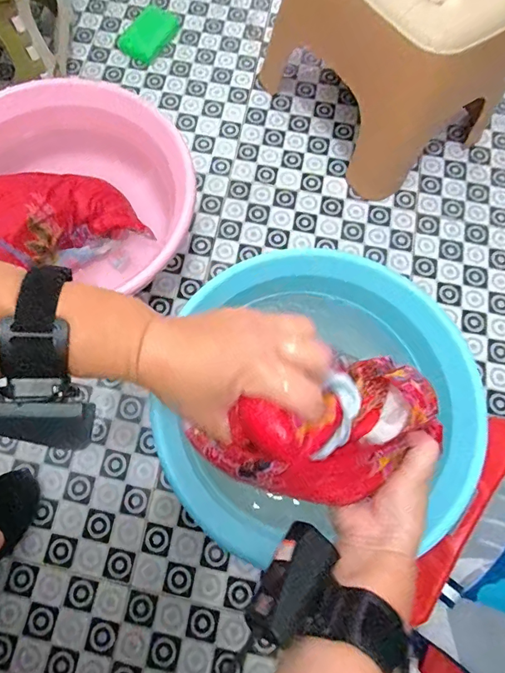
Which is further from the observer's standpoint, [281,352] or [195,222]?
[195,222]

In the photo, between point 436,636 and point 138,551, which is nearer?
point 436,636

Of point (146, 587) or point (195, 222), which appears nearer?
point (146, 587)

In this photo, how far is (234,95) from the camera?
0.758 m

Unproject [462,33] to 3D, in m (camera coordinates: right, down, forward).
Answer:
(0.246, -0.358, 0.539)

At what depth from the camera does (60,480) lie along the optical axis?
1.761ft

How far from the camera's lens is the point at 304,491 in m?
0.311

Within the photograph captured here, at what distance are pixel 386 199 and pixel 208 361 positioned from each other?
0.580 m

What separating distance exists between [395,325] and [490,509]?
22.4cm

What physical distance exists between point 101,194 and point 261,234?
24.5 centimetres

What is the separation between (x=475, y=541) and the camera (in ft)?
1.585

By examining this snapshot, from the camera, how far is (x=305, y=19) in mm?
658

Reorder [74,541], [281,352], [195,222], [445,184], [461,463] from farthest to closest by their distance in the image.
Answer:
[445,184]
[195,222]
[74,541]
[461,463]
[281,352]

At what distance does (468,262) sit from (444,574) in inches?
17.42

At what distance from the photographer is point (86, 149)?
632mm

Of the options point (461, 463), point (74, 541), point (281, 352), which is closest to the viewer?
point (281, 352)

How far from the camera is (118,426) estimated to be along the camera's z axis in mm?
557

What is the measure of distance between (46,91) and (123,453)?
0.507 metres

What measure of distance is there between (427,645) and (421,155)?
693 mm

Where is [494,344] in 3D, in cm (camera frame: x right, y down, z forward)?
(34.1, 1.1, 65.0)

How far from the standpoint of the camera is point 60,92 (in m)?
0.584

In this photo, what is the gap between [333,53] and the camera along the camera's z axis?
2.226 feet

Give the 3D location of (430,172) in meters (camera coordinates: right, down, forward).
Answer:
(0.289, -0.268, 0.741)
